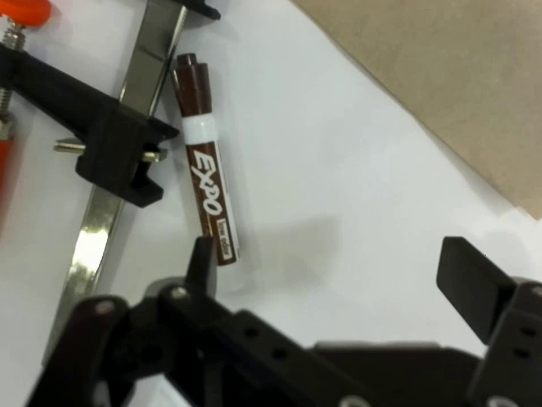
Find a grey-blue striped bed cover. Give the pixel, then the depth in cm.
No grey-blue striped bed cover in this image
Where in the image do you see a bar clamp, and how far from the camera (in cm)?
(109,141), 18.5 centimetres
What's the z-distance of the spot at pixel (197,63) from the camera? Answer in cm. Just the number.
18.6
